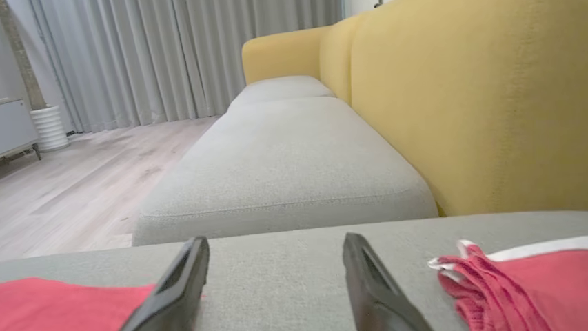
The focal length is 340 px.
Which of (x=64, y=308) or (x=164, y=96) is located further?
(x=164, y=96)

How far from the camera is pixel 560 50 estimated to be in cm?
44.8

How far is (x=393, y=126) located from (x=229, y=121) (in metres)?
0.55

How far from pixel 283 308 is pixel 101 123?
13.100ft

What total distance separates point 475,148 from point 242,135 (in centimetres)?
58.3

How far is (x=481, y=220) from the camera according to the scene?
406 millimetres

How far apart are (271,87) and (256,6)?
1620 millimetres

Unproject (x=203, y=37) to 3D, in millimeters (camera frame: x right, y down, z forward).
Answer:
(-878, -1223, 3447)

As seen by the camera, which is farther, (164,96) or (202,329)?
(164,96)

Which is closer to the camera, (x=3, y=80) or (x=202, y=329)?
(x=202, y=329)

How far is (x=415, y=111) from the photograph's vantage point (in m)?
0.78

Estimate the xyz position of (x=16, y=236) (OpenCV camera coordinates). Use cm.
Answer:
(-117.0, 29.1, 131.4)

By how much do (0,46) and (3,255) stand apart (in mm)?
2511

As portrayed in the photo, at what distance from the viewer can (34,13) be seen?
130.28 inches

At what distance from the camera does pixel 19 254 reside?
46.01 inches

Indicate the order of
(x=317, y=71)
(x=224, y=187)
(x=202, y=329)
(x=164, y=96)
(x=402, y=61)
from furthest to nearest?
(x=164, y=96) → (x=317, y=71) → (x=402, y=61) → (x=224, y=187) → (x=202, y=329)

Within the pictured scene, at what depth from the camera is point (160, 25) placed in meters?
3.40

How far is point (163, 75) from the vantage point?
3527 mm

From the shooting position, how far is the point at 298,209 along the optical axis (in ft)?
1.87

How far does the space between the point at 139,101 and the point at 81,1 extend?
1.01 meters

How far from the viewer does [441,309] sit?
0.24 metres

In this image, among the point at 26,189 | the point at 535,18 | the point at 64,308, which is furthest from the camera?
the point at 26,189

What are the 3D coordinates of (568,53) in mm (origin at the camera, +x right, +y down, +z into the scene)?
(332, -134, 446)
